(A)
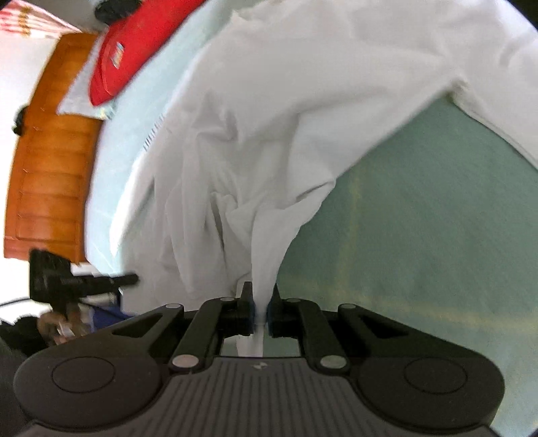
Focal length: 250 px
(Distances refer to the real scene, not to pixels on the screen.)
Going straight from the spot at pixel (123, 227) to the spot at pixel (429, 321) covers 59.5 cm.
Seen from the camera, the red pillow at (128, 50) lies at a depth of 63.7 cm.
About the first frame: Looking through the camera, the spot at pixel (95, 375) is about 4.4 cm away.
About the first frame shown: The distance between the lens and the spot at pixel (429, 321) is 13.4 cm.
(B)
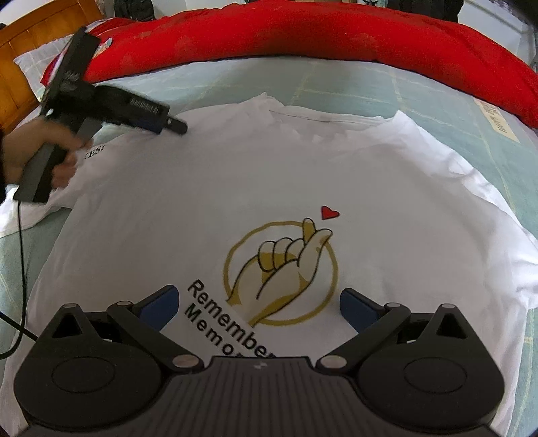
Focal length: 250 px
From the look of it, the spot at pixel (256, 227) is 19.1 cm from the camera.
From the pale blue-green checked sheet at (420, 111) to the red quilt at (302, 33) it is 27.1 cm.
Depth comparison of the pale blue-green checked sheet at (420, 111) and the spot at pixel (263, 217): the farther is the pale blue-green checked sheet at (420, 111).
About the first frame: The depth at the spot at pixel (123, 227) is 52.8 cm.
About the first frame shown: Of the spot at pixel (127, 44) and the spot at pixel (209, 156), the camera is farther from the spot at pixel (127, 44).
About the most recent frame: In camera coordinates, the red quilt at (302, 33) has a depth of 36.8 cm.
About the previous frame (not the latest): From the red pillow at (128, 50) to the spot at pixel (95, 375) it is 103.0 cm.
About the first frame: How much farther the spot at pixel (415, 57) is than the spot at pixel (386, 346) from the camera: 6.1 cm.
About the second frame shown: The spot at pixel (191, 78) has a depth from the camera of 40.5 cm.
